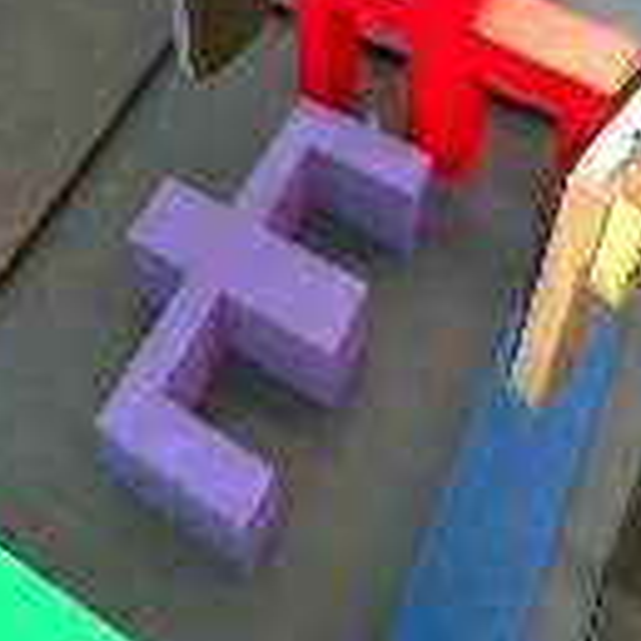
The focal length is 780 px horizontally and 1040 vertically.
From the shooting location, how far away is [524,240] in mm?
362

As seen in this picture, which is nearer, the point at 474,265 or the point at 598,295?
the point at 598,295

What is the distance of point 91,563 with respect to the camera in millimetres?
293

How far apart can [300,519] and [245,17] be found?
0.176 meters

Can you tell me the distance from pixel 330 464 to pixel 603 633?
11.0 centimetres

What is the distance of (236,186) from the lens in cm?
38.4

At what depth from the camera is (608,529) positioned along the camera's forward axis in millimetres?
295

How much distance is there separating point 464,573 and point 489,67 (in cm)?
16.8

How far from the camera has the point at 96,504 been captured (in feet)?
1.001

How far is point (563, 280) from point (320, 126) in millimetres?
243

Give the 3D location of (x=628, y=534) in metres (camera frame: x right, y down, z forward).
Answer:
(0.108, 0.056, 0.271)

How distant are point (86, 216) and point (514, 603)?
0.797 feet

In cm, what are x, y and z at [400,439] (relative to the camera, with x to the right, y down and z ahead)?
(3.2, 3.6, 31.5)

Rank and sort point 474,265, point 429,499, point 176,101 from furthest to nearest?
point 176,101, point 474,265, point 429,499

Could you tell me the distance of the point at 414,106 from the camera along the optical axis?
37.0 cm

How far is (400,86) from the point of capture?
0.413m

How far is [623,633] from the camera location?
27.0cm

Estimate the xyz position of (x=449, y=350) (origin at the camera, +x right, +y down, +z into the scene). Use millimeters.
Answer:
(55, 10, 335)

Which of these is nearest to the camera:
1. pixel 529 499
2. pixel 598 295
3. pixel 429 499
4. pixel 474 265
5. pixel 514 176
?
pixel 598 295

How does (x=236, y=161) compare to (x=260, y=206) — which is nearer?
(x=260, y=206)

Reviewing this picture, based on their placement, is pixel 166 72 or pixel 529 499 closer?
pixel 529 499

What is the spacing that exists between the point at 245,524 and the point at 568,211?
0.173 meters

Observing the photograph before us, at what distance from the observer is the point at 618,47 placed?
0.321 metres
